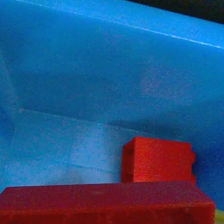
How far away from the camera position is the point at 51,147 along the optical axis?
183mm

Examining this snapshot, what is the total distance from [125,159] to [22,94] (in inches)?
3.25

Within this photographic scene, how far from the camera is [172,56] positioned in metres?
0.110

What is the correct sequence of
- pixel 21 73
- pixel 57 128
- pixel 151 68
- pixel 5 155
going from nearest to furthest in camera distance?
pixel 151 68, pixel 21 73, pixel 5 155, pixel 57 128

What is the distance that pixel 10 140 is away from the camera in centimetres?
17.2

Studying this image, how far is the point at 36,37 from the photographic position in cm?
11.2

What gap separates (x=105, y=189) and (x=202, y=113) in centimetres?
9.1

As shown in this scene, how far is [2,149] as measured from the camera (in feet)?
0.517

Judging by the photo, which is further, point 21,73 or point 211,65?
point 21,73

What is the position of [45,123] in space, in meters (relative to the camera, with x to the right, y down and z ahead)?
(-0.049, 0.009, 0.187)

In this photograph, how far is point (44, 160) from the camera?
179 millimetres

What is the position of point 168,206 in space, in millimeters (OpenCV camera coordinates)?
(15, 25, 69)

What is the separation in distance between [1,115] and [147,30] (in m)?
0.096

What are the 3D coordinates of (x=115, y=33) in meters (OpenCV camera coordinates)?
(0.001, -0.031, 0.103)

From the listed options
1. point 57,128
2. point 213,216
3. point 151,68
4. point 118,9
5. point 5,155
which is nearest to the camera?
point 213,216

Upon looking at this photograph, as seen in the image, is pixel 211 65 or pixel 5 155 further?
pixel 5 155

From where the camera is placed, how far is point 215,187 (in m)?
0.149

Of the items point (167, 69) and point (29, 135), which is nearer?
point (167, 69)

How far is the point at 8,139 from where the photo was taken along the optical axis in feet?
0.558

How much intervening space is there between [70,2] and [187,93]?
2.85 inches

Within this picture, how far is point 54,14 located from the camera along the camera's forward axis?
0.099m

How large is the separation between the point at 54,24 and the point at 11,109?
8.1 centimetres

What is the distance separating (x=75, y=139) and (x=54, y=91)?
4.6 cm
